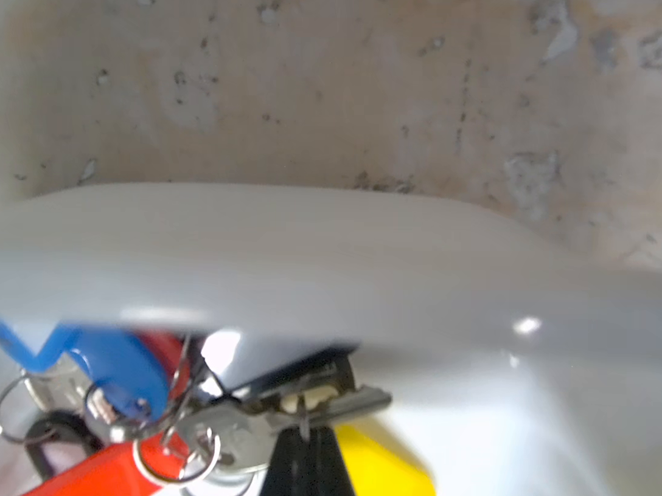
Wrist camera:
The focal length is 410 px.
### I'd like the distance from the camera to the surface at (622, 132). Use metres.
~0.092 m

### I'd like the distance from the camera to the surface at (582, 233). Use metres.
~0.100 m

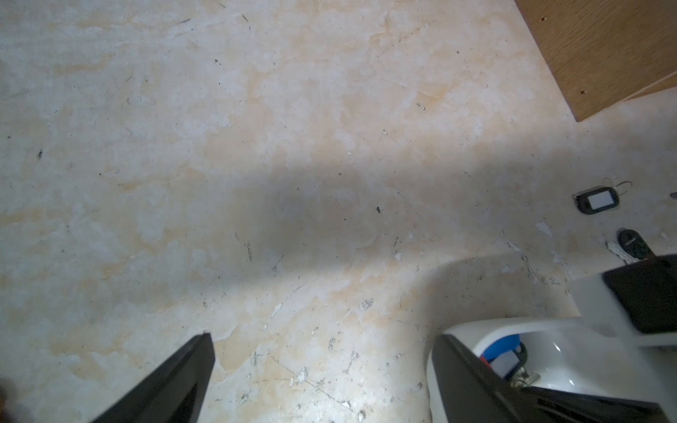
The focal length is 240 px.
### I'd like the distance from the camera to the surface at (421, 341). Use metres.
~0.213 m

### I'd like the distance from the camera to the surface at (279, 29). Use metres.
~0.271 m

